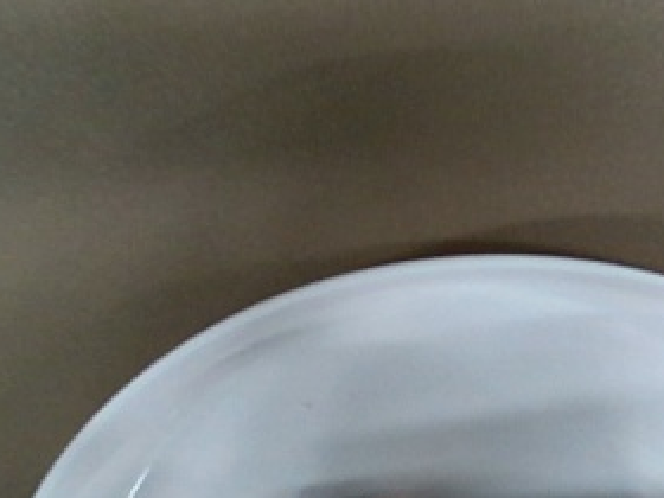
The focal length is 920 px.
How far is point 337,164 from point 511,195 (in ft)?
0.099

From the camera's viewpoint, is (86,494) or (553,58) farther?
(86,494)

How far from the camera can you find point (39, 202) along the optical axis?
0.556 feet

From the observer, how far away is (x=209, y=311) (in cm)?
17.1

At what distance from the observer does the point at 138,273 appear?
0.559ft

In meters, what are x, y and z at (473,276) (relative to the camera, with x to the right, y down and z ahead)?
(0.024, 0.005, 0.153)

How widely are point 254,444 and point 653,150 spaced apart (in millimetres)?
88

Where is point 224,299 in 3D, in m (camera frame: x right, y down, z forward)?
(-0.019, 0.009, 0.170)

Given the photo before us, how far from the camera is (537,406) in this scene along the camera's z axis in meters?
0.161

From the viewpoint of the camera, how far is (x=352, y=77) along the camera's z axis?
0.509ft

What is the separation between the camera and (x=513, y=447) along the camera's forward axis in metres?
0.164

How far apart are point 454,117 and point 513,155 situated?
0.039 feet

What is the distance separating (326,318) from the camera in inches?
6.32

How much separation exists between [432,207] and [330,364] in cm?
3.3

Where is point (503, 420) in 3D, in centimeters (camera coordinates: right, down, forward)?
(3.1, 3.1, 16.3)

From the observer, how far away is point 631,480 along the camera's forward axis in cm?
16.3

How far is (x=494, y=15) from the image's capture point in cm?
14.8

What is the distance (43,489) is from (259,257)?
2.11 inches

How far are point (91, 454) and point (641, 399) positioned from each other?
97mm
